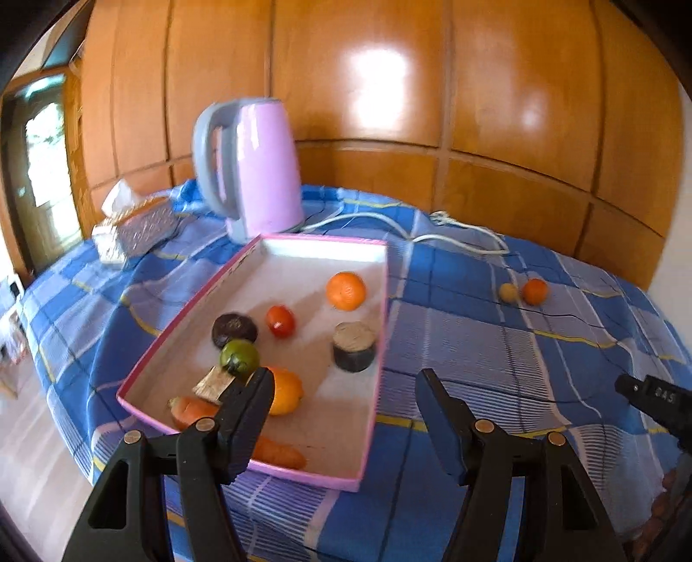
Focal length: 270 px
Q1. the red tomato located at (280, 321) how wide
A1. approximately 0.025 m

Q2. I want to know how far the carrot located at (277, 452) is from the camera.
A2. approximately 0.132 m

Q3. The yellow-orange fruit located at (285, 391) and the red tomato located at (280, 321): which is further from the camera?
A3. the red tomato

